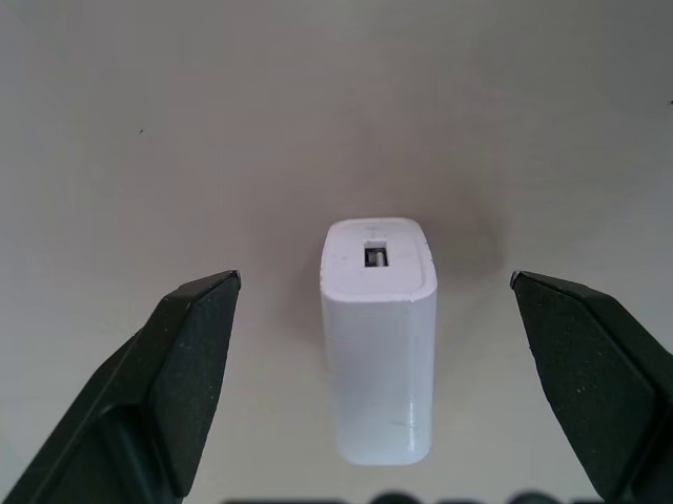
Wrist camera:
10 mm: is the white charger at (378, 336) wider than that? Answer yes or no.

yes

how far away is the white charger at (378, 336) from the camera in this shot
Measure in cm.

8.9 cm, roughly.

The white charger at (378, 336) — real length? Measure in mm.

Best guess, 64 mm.

